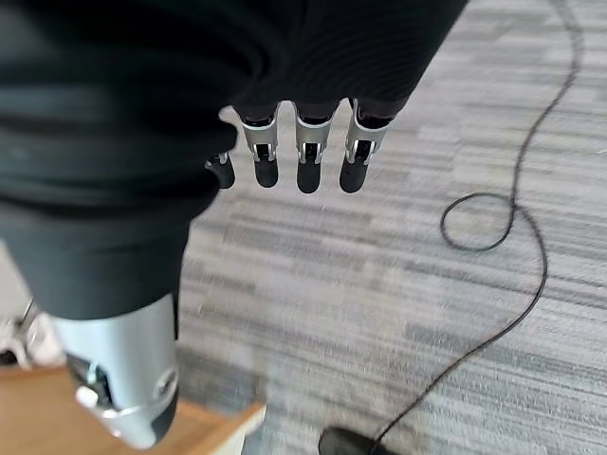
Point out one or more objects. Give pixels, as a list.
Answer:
- wooden stand [57,417]

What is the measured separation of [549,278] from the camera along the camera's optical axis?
499mm

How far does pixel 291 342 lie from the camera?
57.7 centimetres

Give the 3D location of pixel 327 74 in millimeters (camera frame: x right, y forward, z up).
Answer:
(10, 75, 42)

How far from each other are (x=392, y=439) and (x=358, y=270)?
11.38 inches

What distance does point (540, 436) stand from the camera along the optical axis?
45.8cm

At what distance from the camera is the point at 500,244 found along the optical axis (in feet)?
1.74

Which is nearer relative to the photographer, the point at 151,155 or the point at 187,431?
the point at 151,155

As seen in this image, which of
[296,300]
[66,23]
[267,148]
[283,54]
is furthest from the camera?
[296,300]

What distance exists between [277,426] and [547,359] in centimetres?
46.5

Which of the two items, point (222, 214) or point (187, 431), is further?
point (222, 214)

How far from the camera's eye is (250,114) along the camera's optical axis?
122 mm

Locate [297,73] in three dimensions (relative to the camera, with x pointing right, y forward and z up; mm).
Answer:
(2, 73, 41)

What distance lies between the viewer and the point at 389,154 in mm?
611

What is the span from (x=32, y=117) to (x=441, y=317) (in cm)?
59.2

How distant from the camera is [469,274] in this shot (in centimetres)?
53.0

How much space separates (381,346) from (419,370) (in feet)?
0.23

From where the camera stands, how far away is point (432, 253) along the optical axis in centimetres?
55.2
